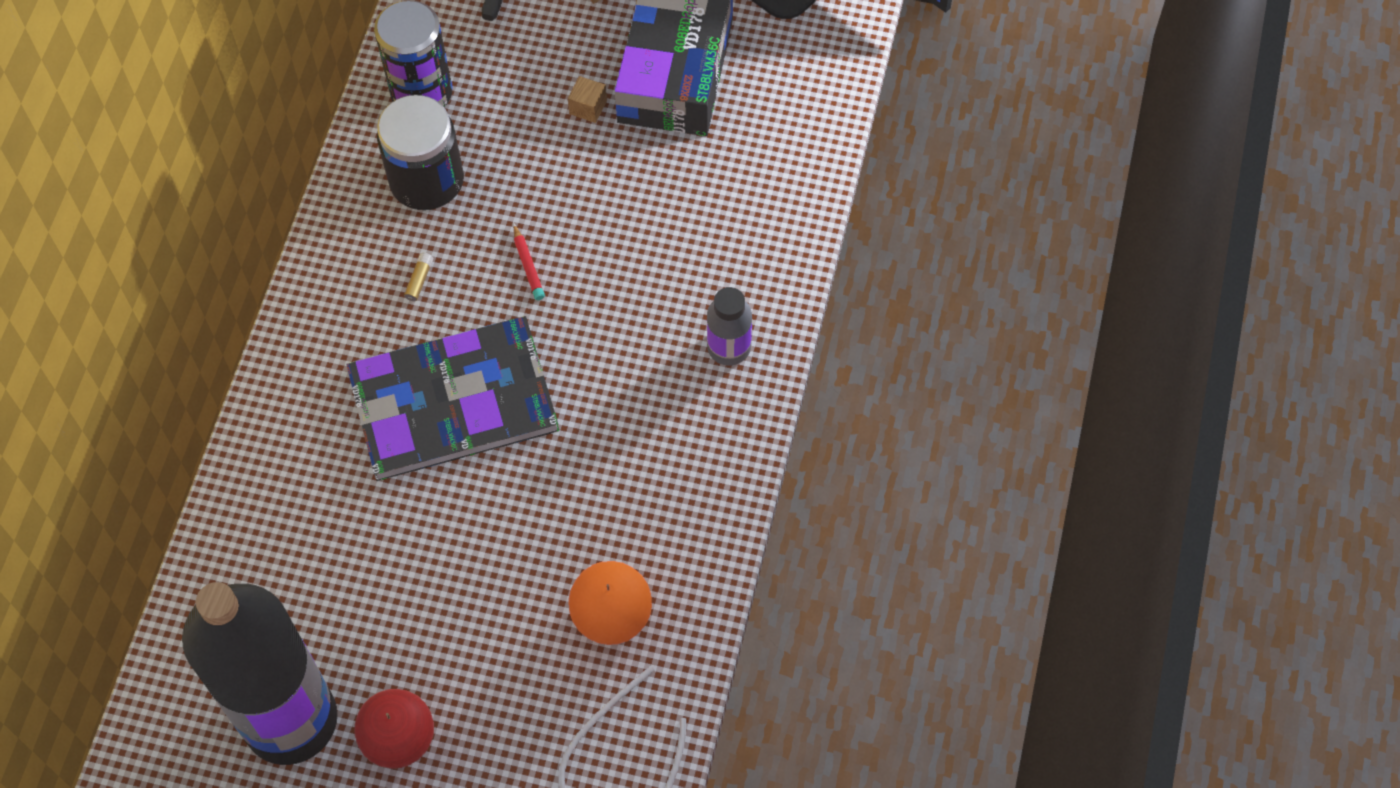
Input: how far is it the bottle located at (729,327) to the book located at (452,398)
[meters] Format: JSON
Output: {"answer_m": 0.3}
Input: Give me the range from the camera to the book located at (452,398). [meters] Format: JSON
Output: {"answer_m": 2.0}
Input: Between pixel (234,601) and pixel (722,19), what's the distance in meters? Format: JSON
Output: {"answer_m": 0.9}
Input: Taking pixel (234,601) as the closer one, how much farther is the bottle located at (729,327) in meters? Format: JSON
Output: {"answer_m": 0.4}
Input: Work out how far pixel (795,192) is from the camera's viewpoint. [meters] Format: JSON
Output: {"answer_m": 2.1}
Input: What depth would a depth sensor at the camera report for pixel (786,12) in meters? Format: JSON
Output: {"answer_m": 2.2}
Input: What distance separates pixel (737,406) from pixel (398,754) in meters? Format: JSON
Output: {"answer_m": 0.5}
